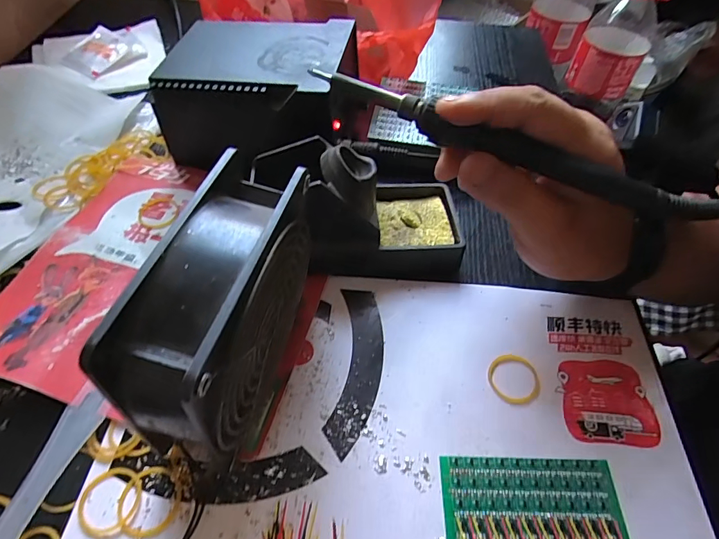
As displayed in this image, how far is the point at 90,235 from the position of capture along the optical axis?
0.31m

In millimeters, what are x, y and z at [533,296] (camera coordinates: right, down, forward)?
(123, 19, 307)

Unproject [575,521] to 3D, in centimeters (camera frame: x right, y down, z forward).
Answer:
(11.1, 13.0, 22.4)

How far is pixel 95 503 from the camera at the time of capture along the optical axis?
0.716 ft

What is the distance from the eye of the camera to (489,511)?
22.5 cm

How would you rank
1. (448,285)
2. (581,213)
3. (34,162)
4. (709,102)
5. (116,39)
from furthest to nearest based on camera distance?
(709,102), (116,39), (34,162), (448,285), (581,213)

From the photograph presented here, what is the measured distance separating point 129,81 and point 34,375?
12.45 inches

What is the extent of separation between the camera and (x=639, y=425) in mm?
256

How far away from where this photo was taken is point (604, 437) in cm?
25.2

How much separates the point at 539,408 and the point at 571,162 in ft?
0.47

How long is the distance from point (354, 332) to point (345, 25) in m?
0.24

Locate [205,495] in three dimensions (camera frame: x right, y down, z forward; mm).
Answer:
(-80, 117, 225)

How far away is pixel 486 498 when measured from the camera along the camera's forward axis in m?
0.23

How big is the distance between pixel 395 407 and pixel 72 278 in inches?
9.07

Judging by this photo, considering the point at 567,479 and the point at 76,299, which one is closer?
the point at 567,479

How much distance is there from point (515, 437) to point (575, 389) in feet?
0.17

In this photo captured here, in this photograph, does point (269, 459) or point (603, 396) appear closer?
point (269, 459)

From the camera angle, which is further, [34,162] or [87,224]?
[34,162]

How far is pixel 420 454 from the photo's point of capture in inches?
9.55

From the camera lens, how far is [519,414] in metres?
0.26

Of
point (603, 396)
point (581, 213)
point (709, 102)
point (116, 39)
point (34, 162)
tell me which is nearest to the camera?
point (581, 213)

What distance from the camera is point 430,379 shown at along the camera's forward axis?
27.1cm

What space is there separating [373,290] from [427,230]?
0.06 metres
